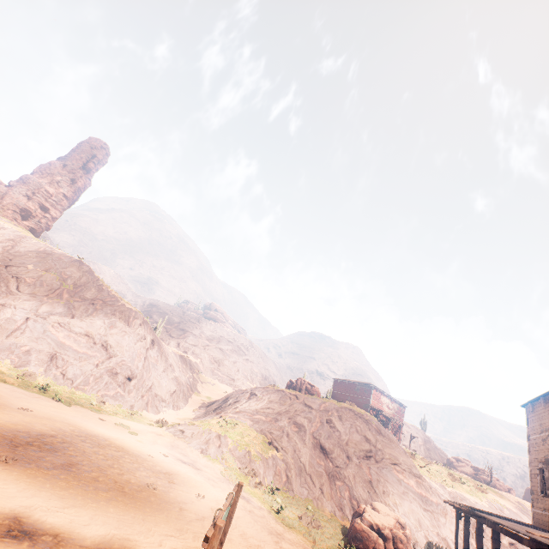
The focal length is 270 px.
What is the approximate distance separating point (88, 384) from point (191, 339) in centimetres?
3797

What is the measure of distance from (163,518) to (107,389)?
20064 mm

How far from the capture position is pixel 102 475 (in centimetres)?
1023

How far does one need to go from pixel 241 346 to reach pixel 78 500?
196ft

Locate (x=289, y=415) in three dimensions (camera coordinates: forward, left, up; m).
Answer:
(27.45, -1.50, -14.11)

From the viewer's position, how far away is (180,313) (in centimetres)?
6825

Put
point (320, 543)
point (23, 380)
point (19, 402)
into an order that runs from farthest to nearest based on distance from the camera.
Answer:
point (23, 380) → point (19, 402) → point (320, 543)

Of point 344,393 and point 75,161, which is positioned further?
point 75,161

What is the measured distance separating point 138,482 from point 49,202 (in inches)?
2394

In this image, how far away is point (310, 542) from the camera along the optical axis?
40.2ft

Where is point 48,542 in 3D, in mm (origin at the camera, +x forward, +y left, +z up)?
(5863, 4828, -5726)

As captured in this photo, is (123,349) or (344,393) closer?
(123,349)

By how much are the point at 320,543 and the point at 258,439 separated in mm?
11385

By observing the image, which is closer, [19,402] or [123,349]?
[19,402]

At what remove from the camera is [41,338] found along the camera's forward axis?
24594mm

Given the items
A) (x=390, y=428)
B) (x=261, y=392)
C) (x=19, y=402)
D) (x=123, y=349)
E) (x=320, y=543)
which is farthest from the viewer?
(x=390, y=428)

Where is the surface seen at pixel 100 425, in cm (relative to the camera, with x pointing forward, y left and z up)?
(1714, 1085, -940)

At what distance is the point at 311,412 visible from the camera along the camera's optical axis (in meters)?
28.0

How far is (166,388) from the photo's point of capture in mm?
31750

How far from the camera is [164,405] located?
29.6 meters

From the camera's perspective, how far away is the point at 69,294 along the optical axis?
30703mm

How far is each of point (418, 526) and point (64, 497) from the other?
24675 mm

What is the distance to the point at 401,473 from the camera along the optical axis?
23.6 metres
